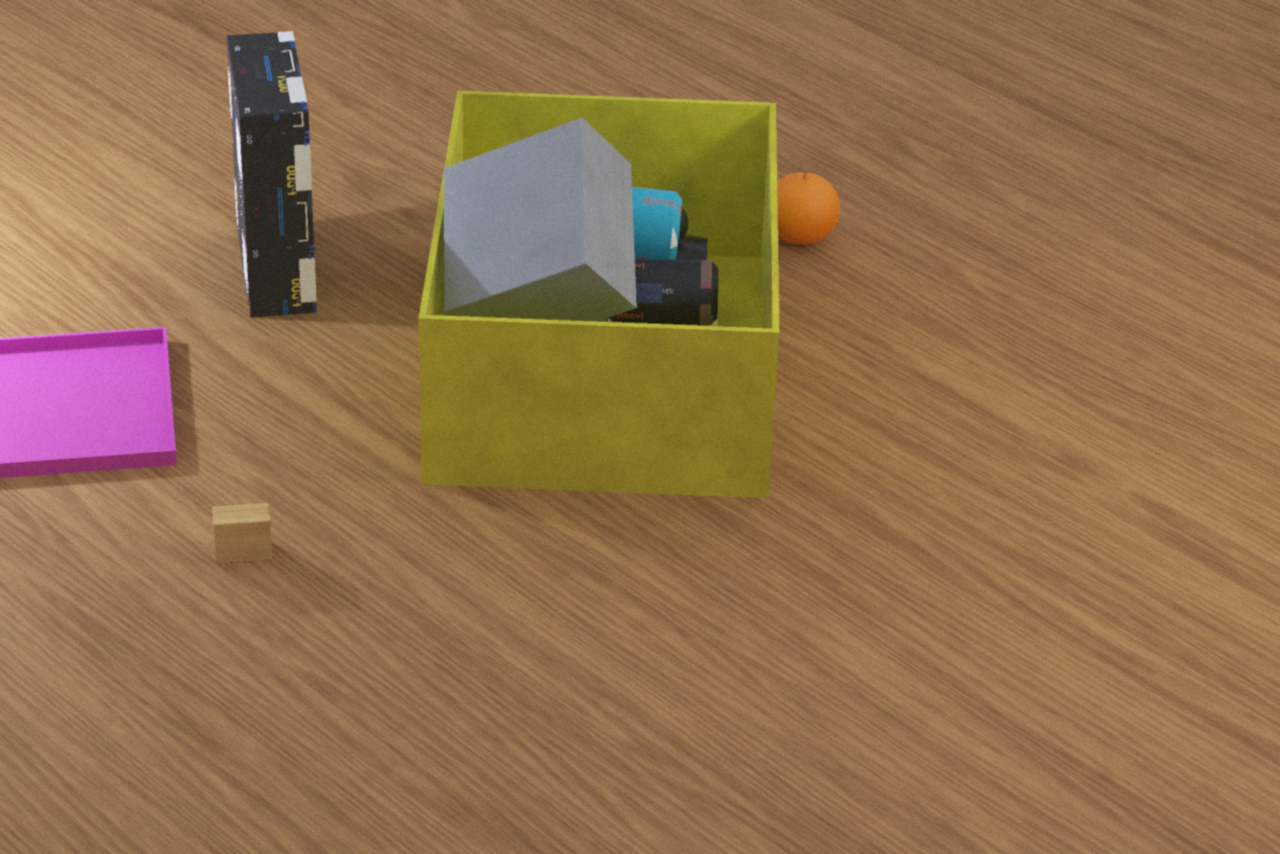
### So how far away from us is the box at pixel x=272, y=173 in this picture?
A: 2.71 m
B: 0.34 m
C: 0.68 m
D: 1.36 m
A: 2.71 m

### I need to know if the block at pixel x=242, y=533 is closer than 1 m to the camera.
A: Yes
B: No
B: No

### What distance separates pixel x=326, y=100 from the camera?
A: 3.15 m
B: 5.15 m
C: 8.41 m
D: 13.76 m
A: 3.15 m

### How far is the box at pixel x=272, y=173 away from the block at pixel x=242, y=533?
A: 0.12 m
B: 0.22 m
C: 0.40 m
C: 0.40 m

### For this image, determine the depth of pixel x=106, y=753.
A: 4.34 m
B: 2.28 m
B: 2.28 m

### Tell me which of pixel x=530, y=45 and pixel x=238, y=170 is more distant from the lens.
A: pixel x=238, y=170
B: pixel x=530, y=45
B: pixel x=530, y=45

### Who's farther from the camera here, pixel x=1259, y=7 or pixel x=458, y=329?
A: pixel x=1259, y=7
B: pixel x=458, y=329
A: pixel x=1259, y=7

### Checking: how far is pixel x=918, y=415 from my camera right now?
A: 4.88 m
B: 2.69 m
B: 2.69 m

